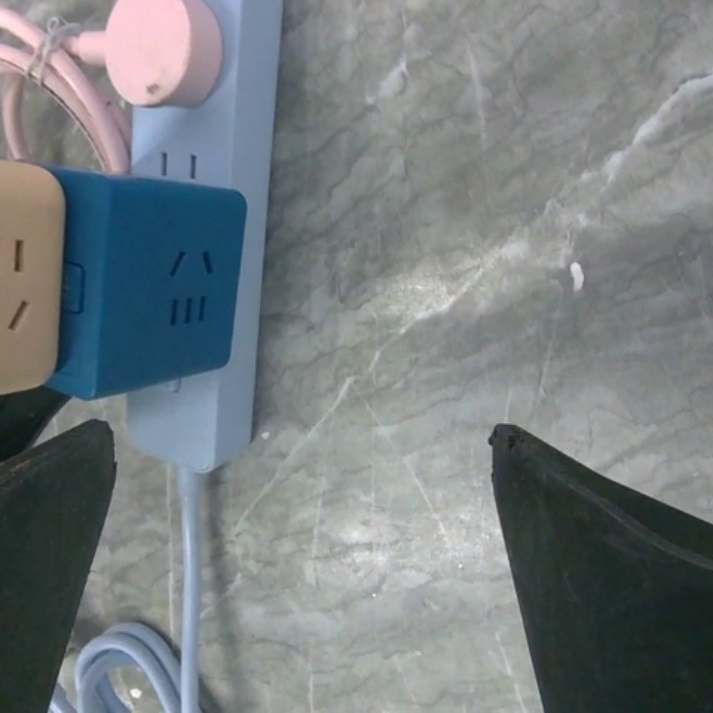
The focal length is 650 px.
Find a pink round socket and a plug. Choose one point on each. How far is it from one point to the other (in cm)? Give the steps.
Pink round socket: at (162, 30), depth ≈ 19.2 cm
Plug: at (153, 230), depth ≈ 17.5 cm
Gap in the image plane ≈ 6.4 cm
Depth gap = 19.2 − 17.5 = 1.7 cm
Total distance = √(gap in the image plane² + depth gap²) = √(6.4² + 1.7²) = 6.6 cm
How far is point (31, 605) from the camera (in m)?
0.11
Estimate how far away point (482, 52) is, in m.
0.19
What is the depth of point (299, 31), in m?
0.22
